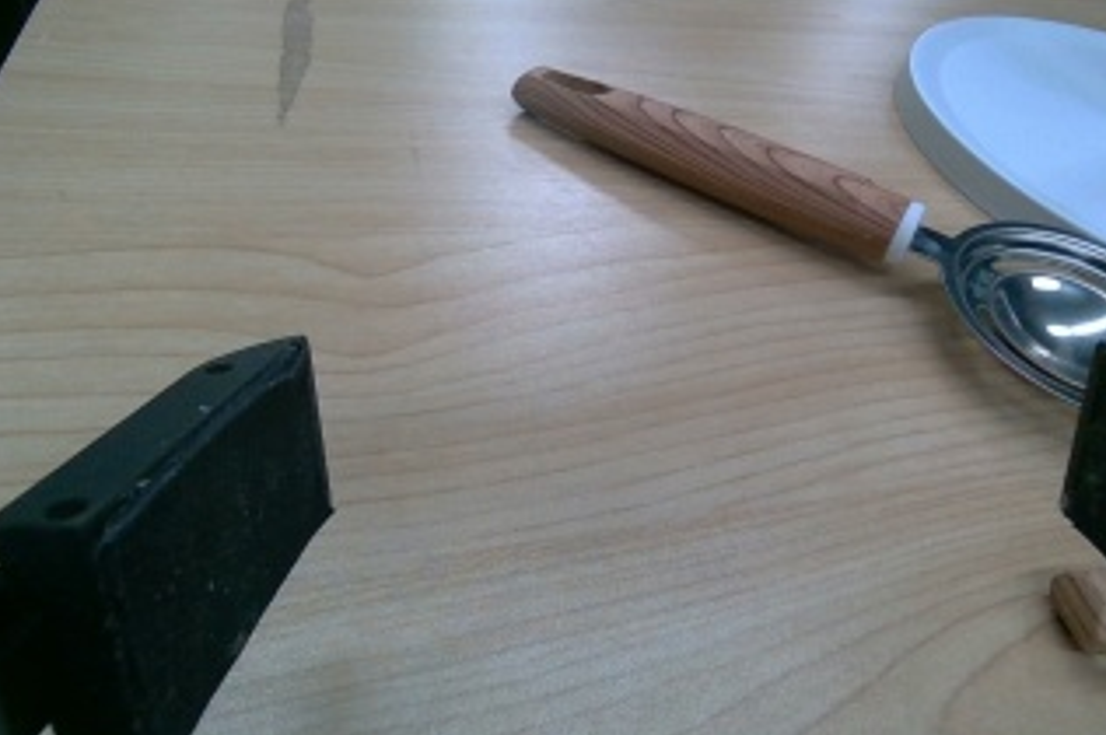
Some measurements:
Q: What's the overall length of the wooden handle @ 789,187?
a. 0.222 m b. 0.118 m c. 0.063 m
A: b.
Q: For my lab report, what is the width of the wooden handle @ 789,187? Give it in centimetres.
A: 1.8 cm
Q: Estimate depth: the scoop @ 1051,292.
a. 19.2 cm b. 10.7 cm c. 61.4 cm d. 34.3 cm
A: a.
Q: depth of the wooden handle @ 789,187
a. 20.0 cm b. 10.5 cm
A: a.
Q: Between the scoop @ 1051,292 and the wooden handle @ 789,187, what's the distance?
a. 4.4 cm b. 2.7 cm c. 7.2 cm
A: c.
